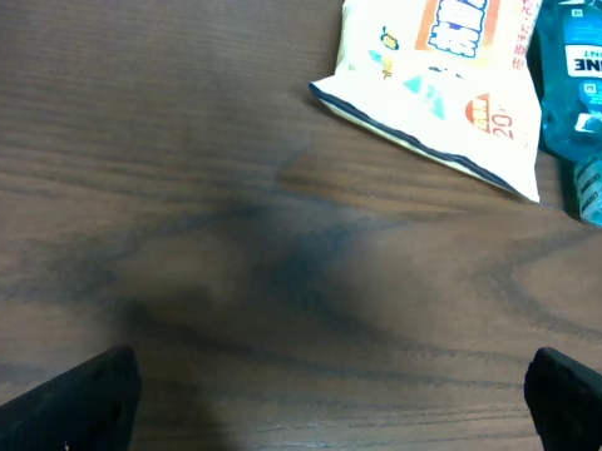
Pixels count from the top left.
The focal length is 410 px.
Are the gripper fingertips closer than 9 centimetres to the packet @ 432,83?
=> nope
